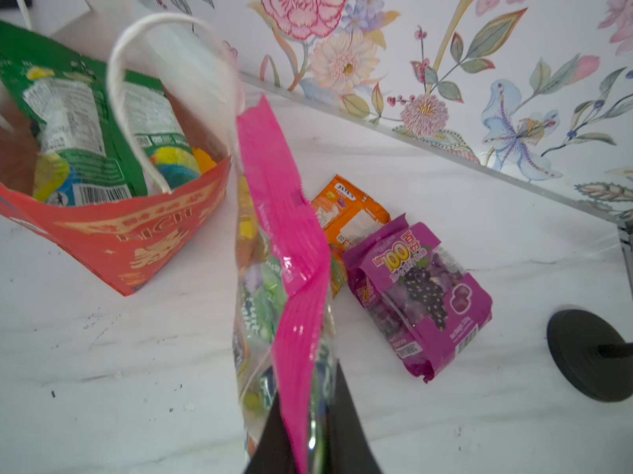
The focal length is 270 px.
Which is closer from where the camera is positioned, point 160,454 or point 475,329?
point 160,454

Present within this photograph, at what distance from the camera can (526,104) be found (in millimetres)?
478

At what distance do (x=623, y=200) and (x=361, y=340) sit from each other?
61.9cm

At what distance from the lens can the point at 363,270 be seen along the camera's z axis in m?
0.35

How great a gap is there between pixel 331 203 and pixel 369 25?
302 millimetres

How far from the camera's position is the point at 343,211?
1.408ft

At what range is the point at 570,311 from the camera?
431 mm

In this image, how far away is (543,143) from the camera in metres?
0.52

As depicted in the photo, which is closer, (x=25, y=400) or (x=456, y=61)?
(x=25, y=400)

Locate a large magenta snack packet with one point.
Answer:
(280, 214)

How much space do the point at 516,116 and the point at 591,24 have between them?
0.14 meters

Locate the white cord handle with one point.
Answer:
[120,81]

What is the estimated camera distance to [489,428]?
0.35 metres

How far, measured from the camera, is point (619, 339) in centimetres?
41.4

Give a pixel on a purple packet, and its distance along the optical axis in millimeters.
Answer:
[425, 288], 361 millimeters

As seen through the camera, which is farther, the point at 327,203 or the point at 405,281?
the point at 327,203

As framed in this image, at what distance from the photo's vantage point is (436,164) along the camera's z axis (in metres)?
0.54

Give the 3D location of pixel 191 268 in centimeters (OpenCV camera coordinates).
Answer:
(-18.4, 4.2, 38.7)

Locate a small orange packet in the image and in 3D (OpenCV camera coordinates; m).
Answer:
(350,209), at (0.055, -0.043, 0.434)

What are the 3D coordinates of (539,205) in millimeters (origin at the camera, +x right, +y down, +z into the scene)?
(438, -58, 531)

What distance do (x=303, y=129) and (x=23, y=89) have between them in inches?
15.97
